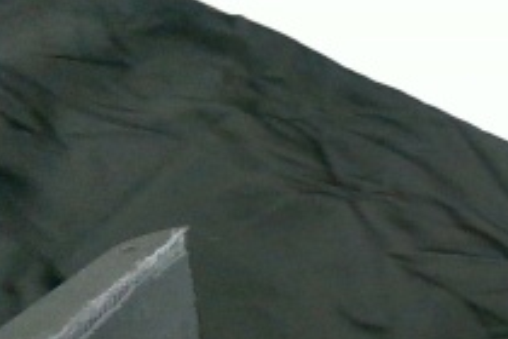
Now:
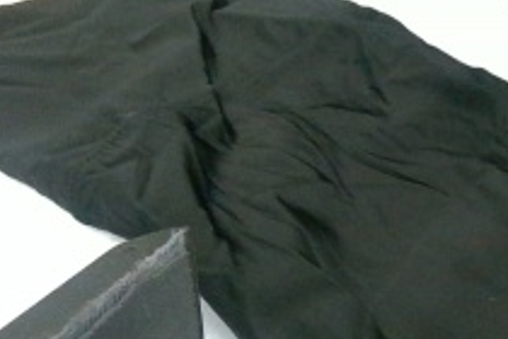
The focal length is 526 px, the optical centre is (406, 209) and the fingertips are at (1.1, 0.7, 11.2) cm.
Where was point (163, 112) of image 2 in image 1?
out of view
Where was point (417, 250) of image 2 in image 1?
[136, 197]
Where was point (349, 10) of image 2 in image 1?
out of view
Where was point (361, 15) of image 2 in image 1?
out of view
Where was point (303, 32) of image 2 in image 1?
out of view
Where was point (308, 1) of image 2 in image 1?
out of view
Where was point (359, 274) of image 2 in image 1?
[53, 223]
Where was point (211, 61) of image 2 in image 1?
out of view
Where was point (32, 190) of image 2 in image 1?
out of view
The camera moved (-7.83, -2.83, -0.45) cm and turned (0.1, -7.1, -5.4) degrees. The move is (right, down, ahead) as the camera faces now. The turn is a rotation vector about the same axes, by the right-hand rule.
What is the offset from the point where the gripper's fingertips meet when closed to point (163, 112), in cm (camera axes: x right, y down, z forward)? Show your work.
Same point in image 1: out of view, so can't triangulate
Depth ≈ 20.2 cm
Right of the camera = (x − centre x) × depth / focal length = (163 − 406) × 20.2 / 526 = -9.3 cm
Down from the camera = (y − centre y) × depth / focal length = (112 − 209) × 20.2 / 526 = -3.7 cm
From the fingertips = (right, down, depth) − fingertips = (-9.3, -3.7, 20.2) − (1.1, 0.7, 11.2) = (-10.4, -4.4, 9.0) cm
If I closed now, would that point be between the fingertips? no
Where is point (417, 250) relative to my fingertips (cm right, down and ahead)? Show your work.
Same point in image 1: (136, 197)
Lens distortion: small
Corrected for the turn = (136, 197) rotated by (-0.1, 7.1, 5.4) degrees = (216, 177)
Shift in x = 216 − 417 = -201 px
Pixels from centre = 216 − 406 = -190 px
Depth = (focal length × move right − pixels from centre × move ahead) / shift = (526 × (-7.83) − (-190) × (-0.45)) / (-201) = (-4118.58 − 85.5) / (-201) = -4204.08 / (-201) = 20.9 cm
Right of the camera = (x − centre x) × depth / focal length = (417 − 406) × 20.9 / 526 = 0.4 cm
Down from the camera = (y − centre y) × depth / focal length = (250 − 209) × 20.9 / 526 = 1.6 cm
From the fingertips = (right, down, depth) − fingertips = (0.4, 1.6, 20.9) − (1.1, 0.7, 11.2) = (-0.7, 0.9, 9.7) cm
If I closed now, would that point be between the fingertips? no
